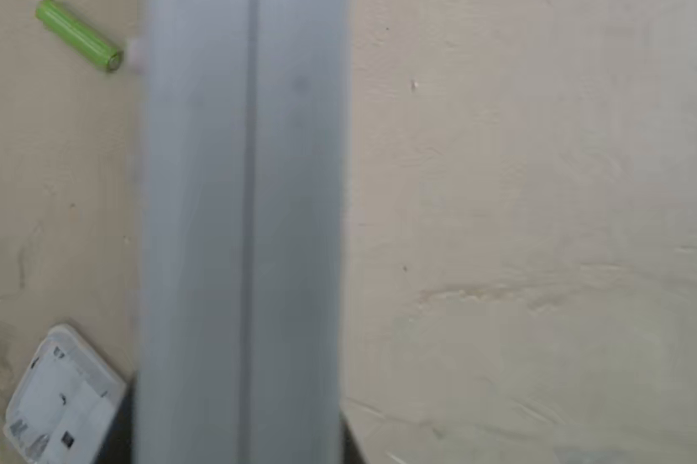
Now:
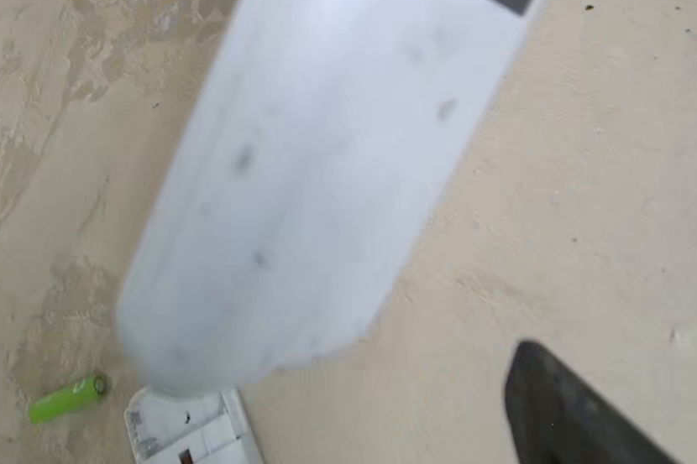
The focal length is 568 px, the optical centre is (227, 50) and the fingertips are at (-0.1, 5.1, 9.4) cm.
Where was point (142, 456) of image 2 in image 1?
[34, 458]
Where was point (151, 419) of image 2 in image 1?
[34, 418]
